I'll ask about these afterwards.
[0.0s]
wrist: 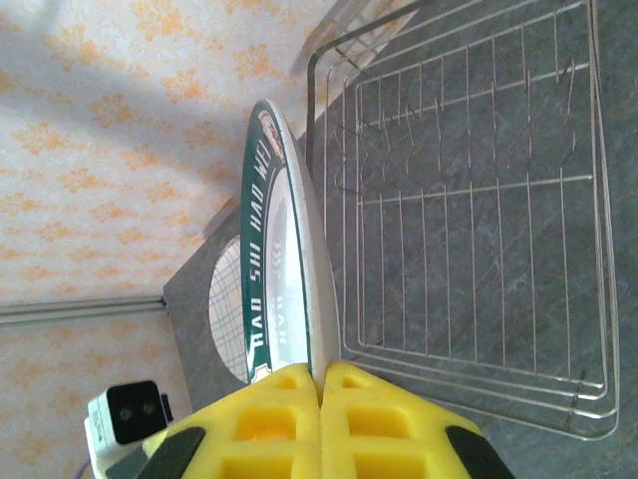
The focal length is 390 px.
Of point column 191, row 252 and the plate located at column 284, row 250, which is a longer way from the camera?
Point column 191, row 252.
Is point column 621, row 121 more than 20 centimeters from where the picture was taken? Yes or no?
Yes.
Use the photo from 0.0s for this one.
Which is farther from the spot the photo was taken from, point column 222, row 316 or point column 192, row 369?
Point column 192, row 369.
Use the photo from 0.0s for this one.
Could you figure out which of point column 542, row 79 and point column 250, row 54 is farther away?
Point column 250, row 54.
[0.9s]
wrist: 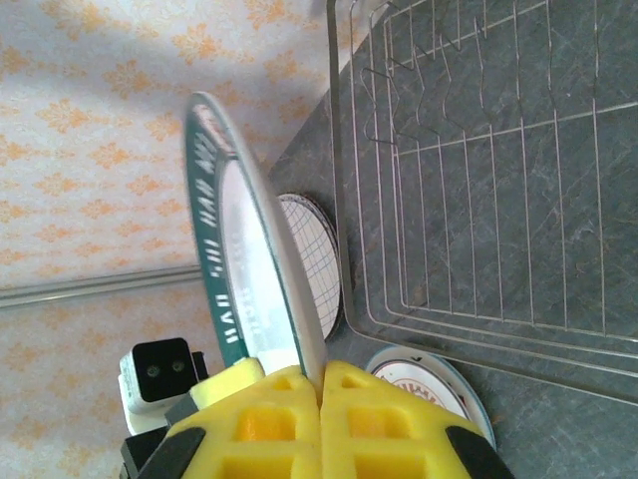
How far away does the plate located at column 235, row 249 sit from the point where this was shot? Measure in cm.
20.8 centimeters.
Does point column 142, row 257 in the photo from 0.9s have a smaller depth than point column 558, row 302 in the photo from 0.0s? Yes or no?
No.
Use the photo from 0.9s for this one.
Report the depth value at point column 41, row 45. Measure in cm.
39.6 centimeters.
